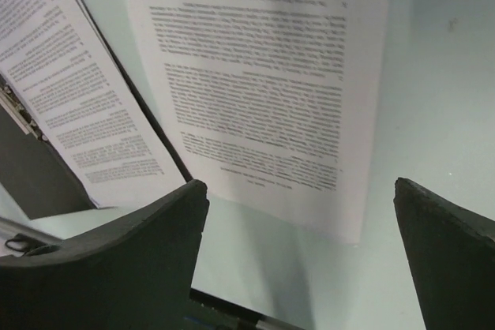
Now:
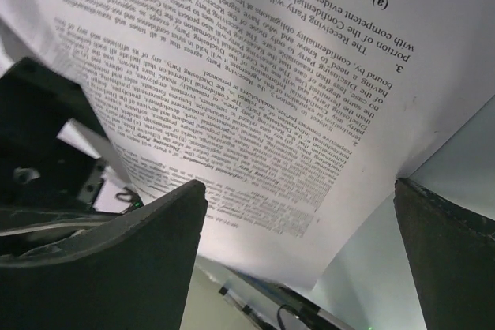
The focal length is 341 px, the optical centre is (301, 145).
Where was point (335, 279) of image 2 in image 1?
[289, 254]
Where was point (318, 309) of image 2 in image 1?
[257, 319]
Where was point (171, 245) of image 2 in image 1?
on the gripper
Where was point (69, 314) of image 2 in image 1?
on the gripper
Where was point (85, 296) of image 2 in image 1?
on the gripper
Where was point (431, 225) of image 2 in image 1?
on the gripper
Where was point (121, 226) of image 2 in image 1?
on the gripper
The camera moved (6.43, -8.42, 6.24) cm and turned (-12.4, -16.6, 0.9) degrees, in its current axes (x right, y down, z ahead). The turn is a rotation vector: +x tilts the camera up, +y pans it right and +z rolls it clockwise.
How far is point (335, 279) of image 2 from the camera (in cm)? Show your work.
In image 1: (289, 254)
Lens distortion: small
Without the rotation = (289, 254) rotated by (12.4, 16.6, -0.9) degrees = (390, 178)
Disparity in y = 178 - 279 = -101 px
Pixels from centre = 178 - 145 = 33 px
Depth = (focal length × move down - pixels from centre × move ahead) / disparity = (341 × (-8.42) - 33 × 6.24) / (-101) = (-2871.22 - 205.92) / (-101) = -3077.14 / (-101) = 30.5 cm
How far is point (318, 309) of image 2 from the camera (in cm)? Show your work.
In image 1: (257, 319)
Lens distortion: small
Without the rotation = (257, 319) rotated by (12.4, 16.6, -0.9) degrees = (358, 234)
Disparity in y = 234 - 309 = -75 px
Pixels from centre = 234 - 145 = 89 px
Depth = (focal length × move down - pixels from centre × move ahead) / disparity = (341 × (-8.42) - 89 × 6.24) / (-75) = (-2871.22 - 555.36) / (-75) = -3426.58 / (-75) = 45.7 cm
